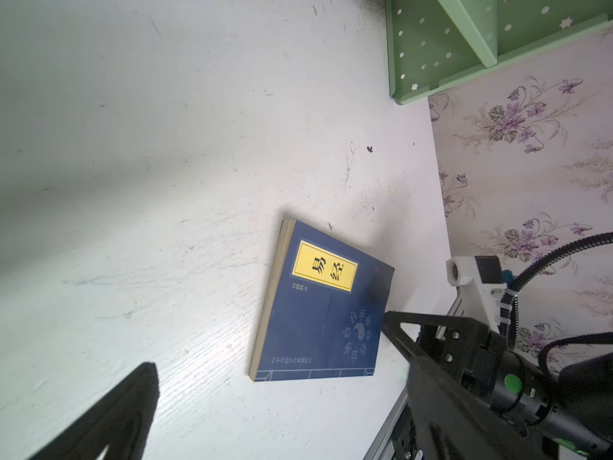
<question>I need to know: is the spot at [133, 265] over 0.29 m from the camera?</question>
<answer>No.</answer>
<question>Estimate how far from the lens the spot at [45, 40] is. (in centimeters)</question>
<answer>12.5 cm.</answer>
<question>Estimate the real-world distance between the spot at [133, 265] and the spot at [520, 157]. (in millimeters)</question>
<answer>649 mm.</answer>
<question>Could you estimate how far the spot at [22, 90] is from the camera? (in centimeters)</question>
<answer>11.9 cm.</answer>
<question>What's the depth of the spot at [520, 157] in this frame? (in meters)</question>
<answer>0.523 m.</answer>
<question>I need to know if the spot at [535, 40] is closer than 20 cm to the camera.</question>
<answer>No.</answer>
